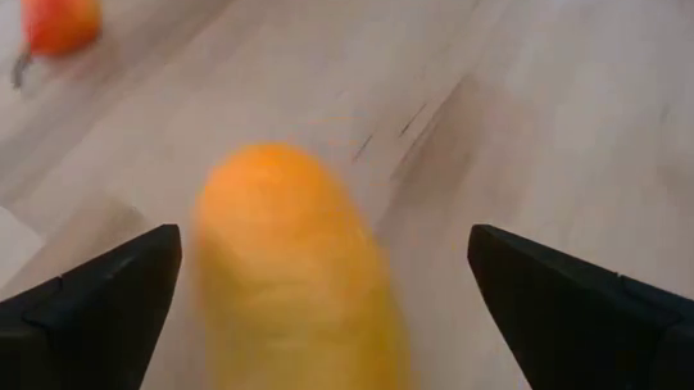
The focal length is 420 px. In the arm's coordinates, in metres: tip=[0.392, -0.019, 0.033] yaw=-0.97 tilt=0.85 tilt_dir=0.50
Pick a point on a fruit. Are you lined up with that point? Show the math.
Fruit: at (287, 275)
Where the gripper would land if lowered straight down: (320, 261)
Error right in the picture ≈ -0.009 m
Error up in the picture ≈ -0.005 m
Picture right, in the arm's axes = (cos(yaw), sin(yaw)) = (cos(-0.97), sin(-0.97)) = (0.565, -0.825)
Picture up, in the arm's axes = (-sin(yaw), cos(yaw)) = (0.825, 0.565)
Move = error right · picture right + error up · picture up = -0.009 · (0.565, -0.825) + (-0.005) · (0.825, 0.565) = (-0.009, 0.005) m
Target = tip + move = (0.392, -0.019) + (-0.009, 0.005) = (0.383, -0.014) m
Distance to move = √((-0.009)² + 0.005²) = 0.010 m
Lined up (within 0.02 m)? 0.010 < 0.02, so yes
